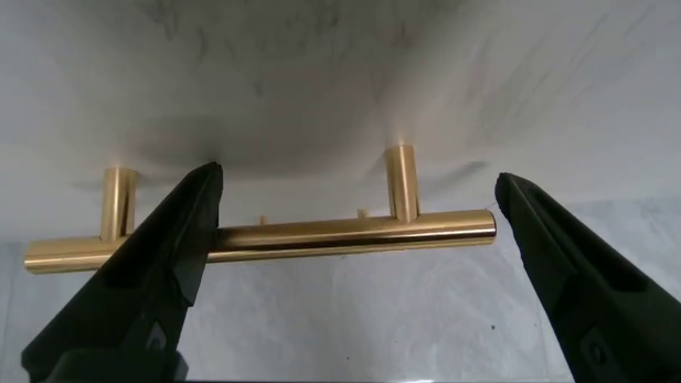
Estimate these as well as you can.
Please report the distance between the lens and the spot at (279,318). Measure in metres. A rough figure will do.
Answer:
0.49 metres.
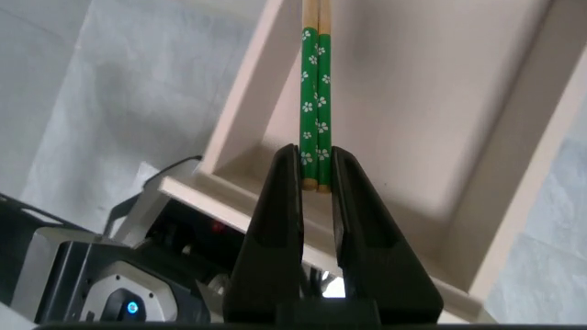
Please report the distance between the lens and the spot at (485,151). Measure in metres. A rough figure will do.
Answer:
0.43 metres.
